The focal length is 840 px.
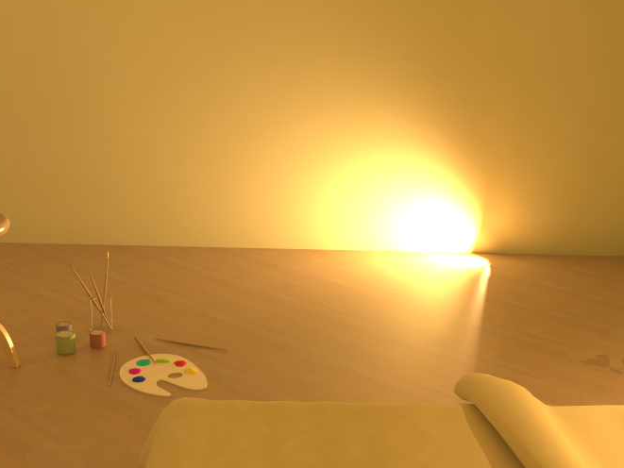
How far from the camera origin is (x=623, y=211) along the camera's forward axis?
4834mm

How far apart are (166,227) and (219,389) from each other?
1.91m

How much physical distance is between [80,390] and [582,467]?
1.85 metres

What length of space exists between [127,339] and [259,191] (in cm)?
153

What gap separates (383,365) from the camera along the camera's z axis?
3219 mm

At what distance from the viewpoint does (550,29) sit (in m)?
4.55

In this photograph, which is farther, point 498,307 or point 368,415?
point 498,307

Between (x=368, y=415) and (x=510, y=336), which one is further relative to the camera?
(x=510, y=336)

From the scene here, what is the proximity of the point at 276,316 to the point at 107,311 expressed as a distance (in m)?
0.74

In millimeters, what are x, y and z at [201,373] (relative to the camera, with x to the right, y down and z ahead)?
(-409, 515, 3067)

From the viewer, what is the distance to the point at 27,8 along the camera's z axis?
4.36 metres

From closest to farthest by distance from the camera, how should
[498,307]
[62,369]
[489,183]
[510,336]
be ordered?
[62,369]
[510,336]
[498,307]
[489,183]

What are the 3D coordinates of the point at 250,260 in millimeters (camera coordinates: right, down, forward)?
(-331, 146, 4508)

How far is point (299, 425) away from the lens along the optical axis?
1828mm

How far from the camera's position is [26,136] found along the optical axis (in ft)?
14.8

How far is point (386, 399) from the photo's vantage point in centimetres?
293

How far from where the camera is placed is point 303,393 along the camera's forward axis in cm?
295

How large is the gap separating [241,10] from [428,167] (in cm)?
132

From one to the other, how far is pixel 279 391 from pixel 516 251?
2342 mm

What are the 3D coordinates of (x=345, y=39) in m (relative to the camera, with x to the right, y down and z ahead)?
(0.18, -1.03, 4.50)

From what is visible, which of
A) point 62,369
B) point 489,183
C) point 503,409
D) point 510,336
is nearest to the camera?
point 503,409

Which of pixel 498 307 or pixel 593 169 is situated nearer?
pixel 498 307

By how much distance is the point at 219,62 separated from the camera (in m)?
4.49
